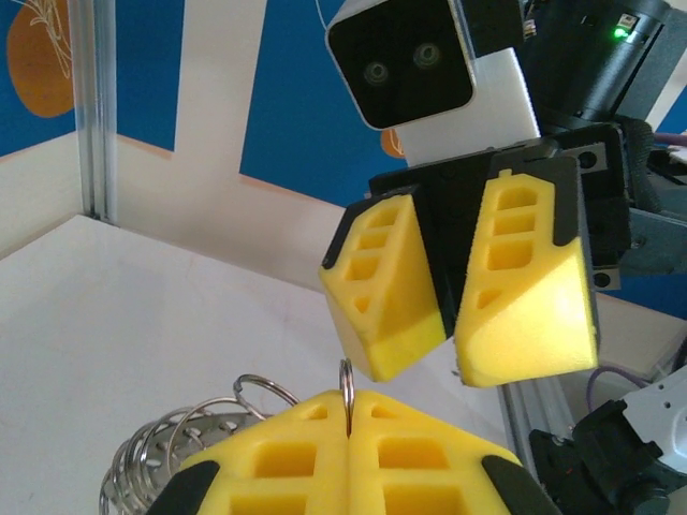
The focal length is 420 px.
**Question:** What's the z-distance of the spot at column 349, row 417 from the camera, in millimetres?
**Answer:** Roughly 78 millimetres.

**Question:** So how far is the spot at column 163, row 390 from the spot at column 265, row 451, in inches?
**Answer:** Approximately 17.6 inches.

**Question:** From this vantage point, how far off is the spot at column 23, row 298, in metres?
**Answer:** 0.510 metres from the camera.

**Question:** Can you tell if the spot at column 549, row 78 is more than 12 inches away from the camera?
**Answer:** no

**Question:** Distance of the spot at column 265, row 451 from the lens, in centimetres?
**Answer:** I'd estimate 7.1 centimetres.

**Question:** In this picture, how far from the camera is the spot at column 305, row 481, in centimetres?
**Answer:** The camera is 6.0 centimetres from the spot at column 305, row 481.

